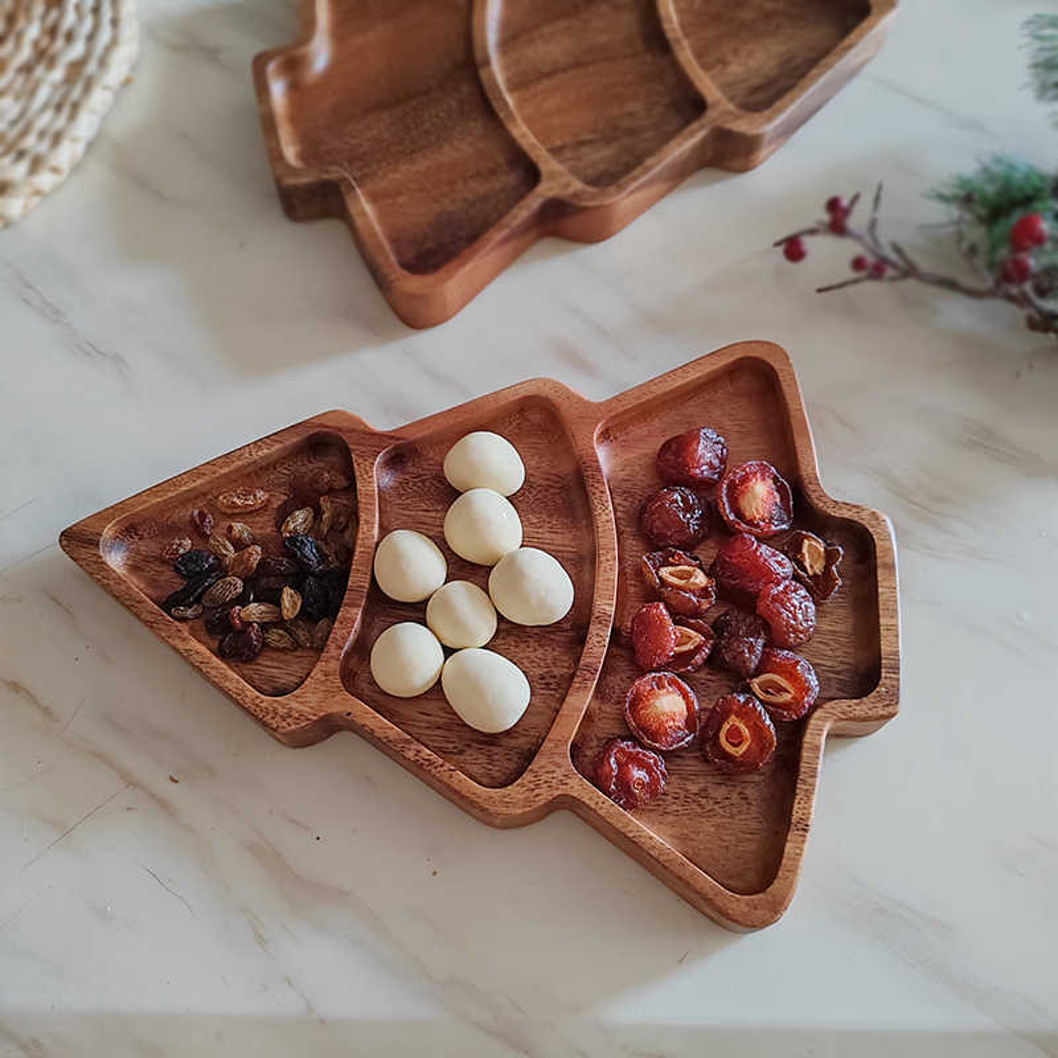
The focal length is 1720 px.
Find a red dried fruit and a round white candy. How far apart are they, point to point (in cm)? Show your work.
Red dried fruit: pixel (749, 569), depth ≈ 61.3 cm
Round white candy: pixel (486, 689), depth ≈ 59.1 cm
Difference in the image plane ≈ 10.2 cm
Depth difference = 61.3 - 59.1 = 2.2 cm
Distance = sqrt(difference in the image plane^2 + depth difference^2) = sqrt(10.2^2 + 2.2^2) = 10.4 cm
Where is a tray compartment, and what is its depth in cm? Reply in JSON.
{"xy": [837, 644], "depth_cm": 61.8}
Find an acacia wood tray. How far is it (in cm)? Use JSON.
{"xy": [557, 659], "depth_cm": 61.3}
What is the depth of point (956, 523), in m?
0.656
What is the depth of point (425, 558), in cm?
61.2
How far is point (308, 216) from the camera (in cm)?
71.2
